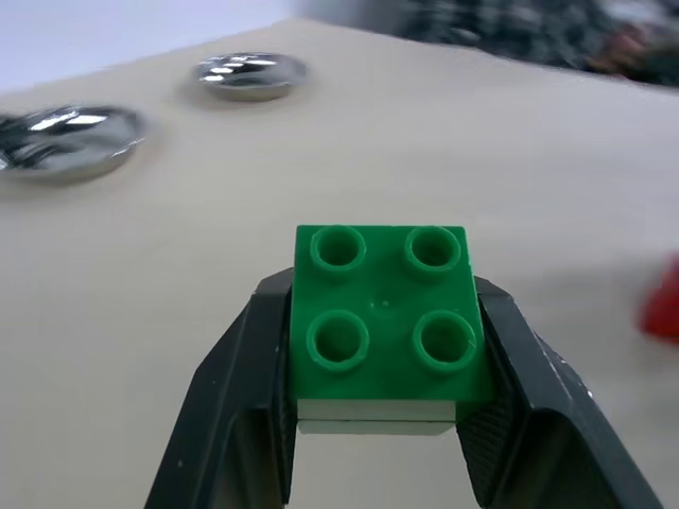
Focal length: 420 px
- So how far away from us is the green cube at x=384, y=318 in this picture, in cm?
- 7.1cm
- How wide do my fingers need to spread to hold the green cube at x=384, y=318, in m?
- 0.033m
